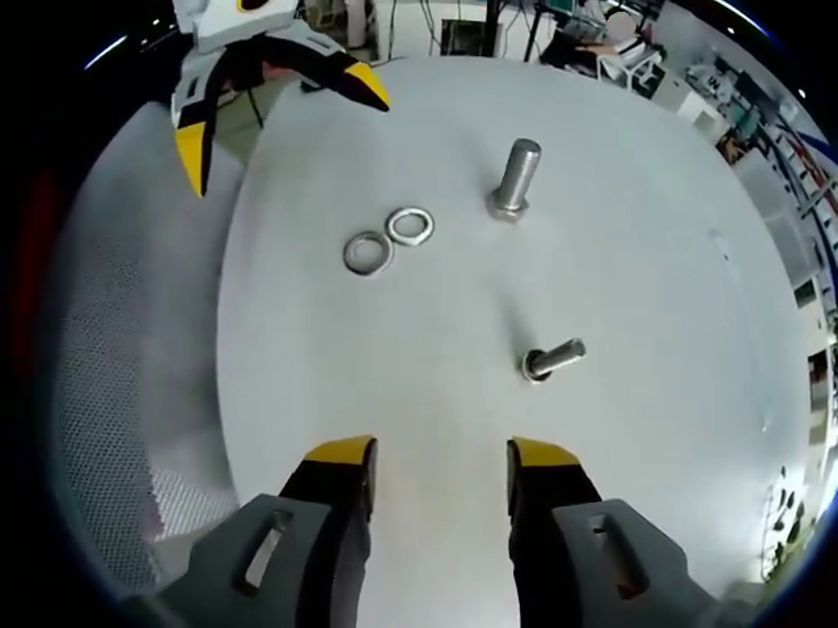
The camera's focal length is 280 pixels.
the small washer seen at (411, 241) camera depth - 7 inches
